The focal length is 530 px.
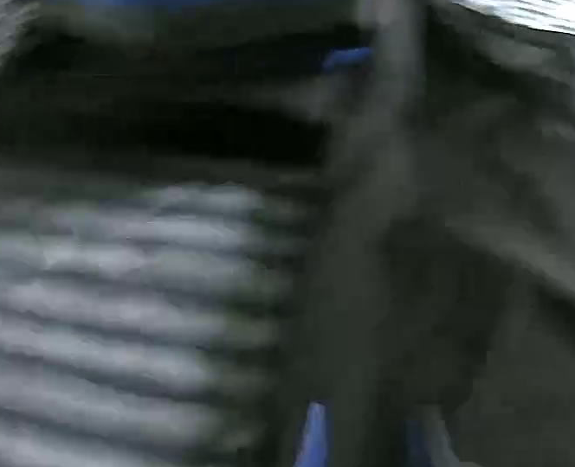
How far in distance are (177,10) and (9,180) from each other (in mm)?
137

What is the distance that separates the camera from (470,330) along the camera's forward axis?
0.224 metres

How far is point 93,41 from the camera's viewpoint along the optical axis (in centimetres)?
27.7

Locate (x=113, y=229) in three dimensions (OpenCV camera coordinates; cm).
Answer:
(-8.4, -0.3, 24.6)

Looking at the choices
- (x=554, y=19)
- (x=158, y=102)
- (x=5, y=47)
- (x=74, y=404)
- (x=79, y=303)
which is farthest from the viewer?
(x=554, y=19)

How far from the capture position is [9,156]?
0.893ft

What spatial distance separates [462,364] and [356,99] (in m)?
0.154

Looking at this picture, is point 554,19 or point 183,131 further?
point 554,19

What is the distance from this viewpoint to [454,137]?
0.975ft

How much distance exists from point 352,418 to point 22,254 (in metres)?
0.169

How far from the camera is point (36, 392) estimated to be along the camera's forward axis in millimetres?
194

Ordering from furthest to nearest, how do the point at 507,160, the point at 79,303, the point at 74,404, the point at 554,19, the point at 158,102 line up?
the point at 554,19, the point at 507,160, the point at 158,102, the point at 79,303, the point at 74,404

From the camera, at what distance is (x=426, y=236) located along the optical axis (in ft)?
0.836

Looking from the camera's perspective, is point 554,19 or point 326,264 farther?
point 554,19

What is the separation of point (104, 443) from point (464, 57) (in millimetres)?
313

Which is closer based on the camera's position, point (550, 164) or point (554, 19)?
point (550, 164)

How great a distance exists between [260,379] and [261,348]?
14 mm

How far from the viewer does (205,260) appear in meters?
0.239

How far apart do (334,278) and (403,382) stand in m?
0.054

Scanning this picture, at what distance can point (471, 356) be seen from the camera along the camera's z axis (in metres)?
0.216

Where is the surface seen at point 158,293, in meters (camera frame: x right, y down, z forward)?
(-0.057, 0.025, 0.226)

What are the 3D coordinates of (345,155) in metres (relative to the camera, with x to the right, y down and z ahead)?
(0.029, -0.040, 0.267)

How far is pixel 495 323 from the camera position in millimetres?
228
